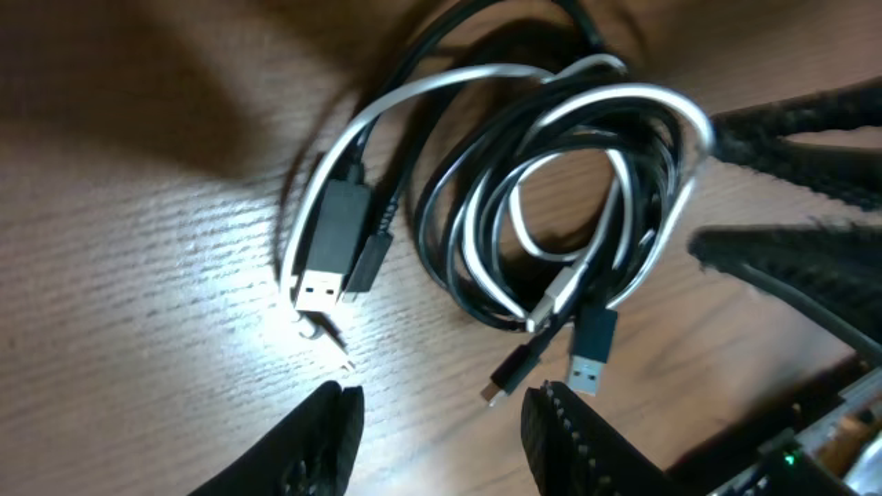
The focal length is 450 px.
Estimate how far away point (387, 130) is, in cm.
12.6
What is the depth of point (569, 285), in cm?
16.7
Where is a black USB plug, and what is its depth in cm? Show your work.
Position in the image: (596, 318)
Edge pixels: (571, 345), (609, 353)
Apparent span = sqrt((609 - 571)**2 + (353 - 345)**2) = 39 px
Real span ~ 1.5 cm
Depth = focal length * real span / apparent span = 450 * 1.5 / 39 = 17.3 cm
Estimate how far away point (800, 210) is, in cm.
25.8
